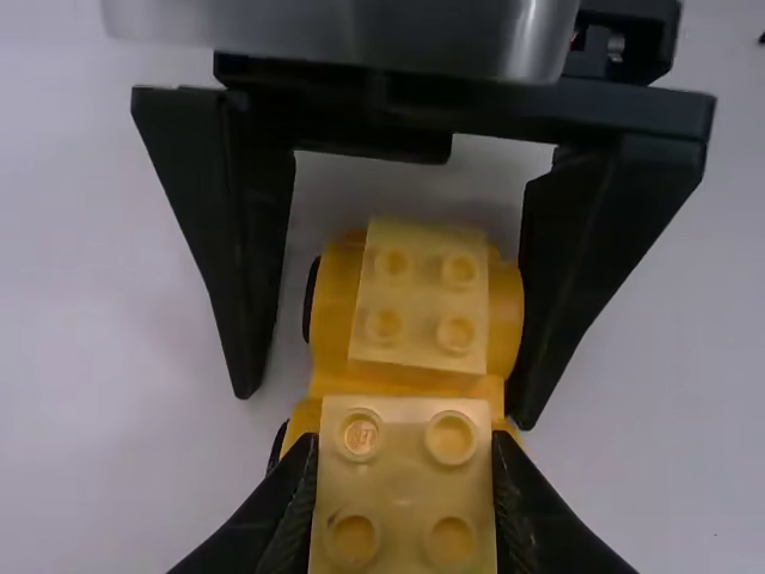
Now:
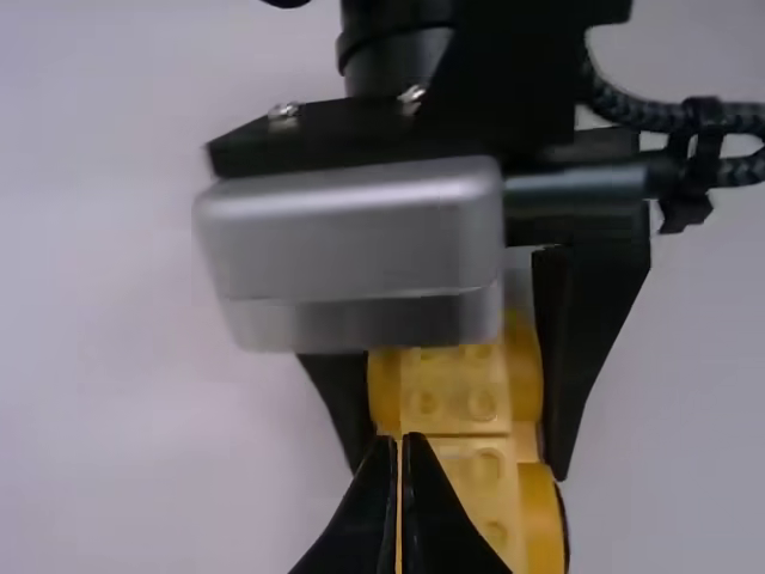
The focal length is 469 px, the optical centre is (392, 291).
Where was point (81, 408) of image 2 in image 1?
out of view
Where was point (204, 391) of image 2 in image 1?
[82, 322]
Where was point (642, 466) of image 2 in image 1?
[607, 453]
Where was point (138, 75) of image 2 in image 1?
out of view
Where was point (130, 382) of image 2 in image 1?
out of view
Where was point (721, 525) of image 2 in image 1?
[685, 523]
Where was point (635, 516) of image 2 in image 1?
[596, 508]
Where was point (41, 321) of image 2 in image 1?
out of view
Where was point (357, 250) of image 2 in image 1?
moved
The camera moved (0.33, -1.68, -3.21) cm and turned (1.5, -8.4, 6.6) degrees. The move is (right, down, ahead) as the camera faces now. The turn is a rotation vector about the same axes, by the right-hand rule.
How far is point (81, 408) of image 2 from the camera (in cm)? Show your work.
Match in image 1: out of view, so can't triangulate
Depth by eye ≈ 18.9 cm
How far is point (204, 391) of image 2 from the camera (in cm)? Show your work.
Match in image 1: (82, 322)
Lens distortion: small
Without the rotation = (82, 322) rotated by (-1.5, 8.4, -6.6) degrees = (178, 360)
Parallax in y = 360 - 391 = -31 px
Pixels from centre = 360 - 291 = 69 px
Depth = (focal length * move down - pixels from centre * move ahead) / parallax = (469 * (-1.68) - 69 * (-3.21)) / (-31) = (-787.92 - (-221.49)) / (-31) = -566.43 / (-31) = 18.3 cm
